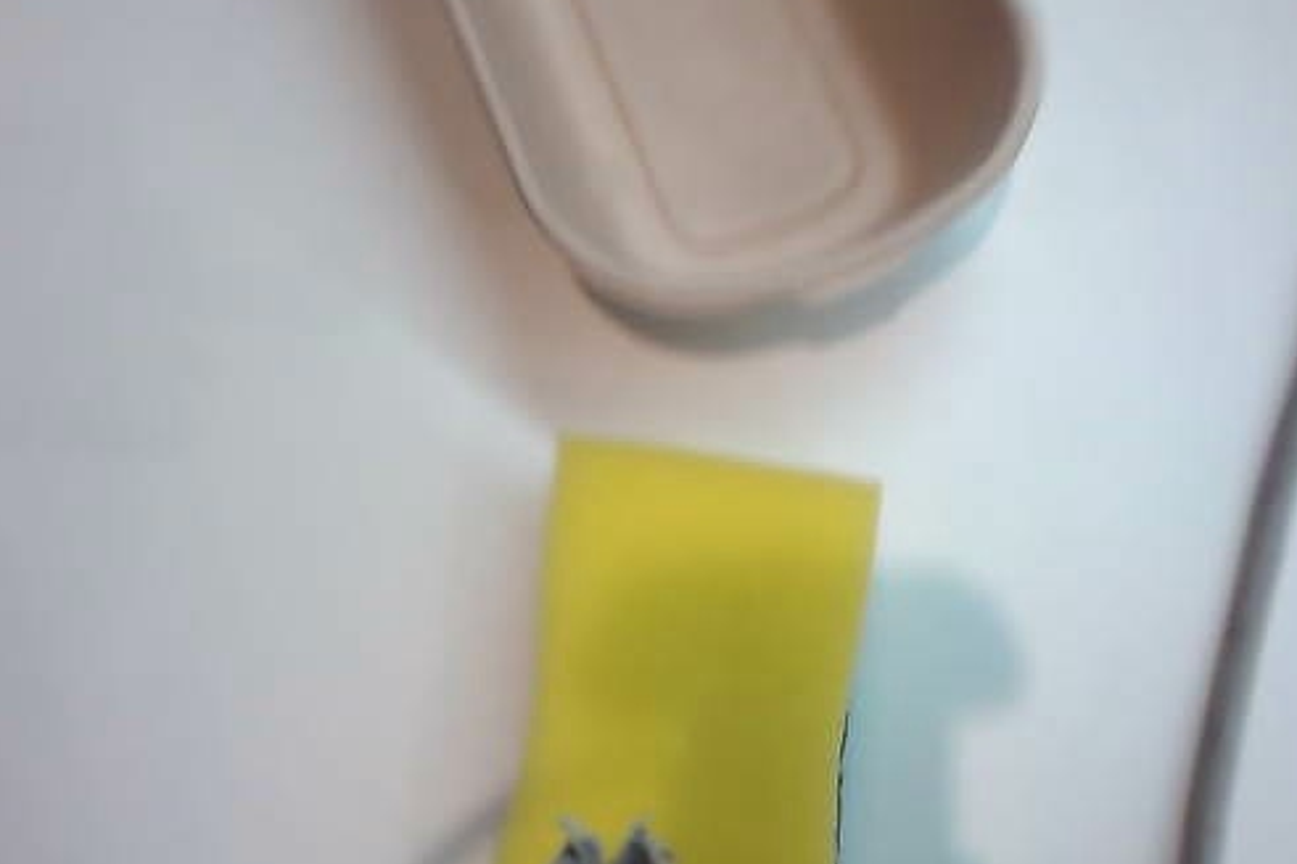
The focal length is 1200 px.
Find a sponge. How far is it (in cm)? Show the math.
Location: (706, 582)
Edges: (534, 706), (837, 756)
Apparent size = √((837 − 534)² + (756 − 706)²) = 307 px
Actual size ≈ 6.1 cm
Distance from the camera = focal length × actual size ÷ apparent size = 1200 × 6.1 ÷ 307 = 23.8 cm
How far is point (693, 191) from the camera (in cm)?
29.6
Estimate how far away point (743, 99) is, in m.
0.302
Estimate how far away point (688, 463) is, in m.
0.255
